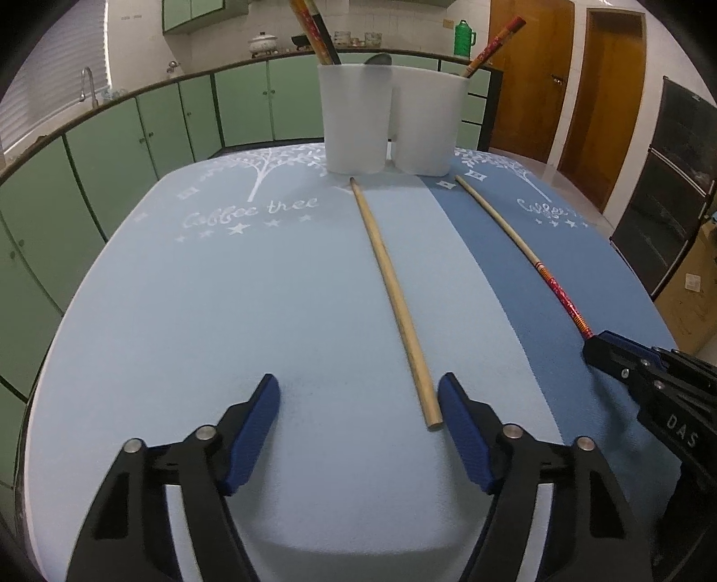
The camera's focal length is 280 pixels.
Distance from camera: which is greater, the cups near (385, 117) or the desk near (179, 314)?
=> the cups
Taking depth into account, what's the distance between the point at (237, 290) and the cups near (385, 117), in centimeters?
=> approximately 21.3 cm
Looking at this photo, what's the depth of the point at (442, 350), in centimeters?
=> approximately 13.6 cm
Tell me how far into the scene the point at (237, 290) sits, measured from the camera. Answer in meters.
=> approximately 0.160 m
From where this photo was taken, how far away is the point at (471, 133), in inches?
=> approximately 64.3 in
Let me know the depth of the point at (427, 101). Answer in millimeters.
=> approximately 206 mm
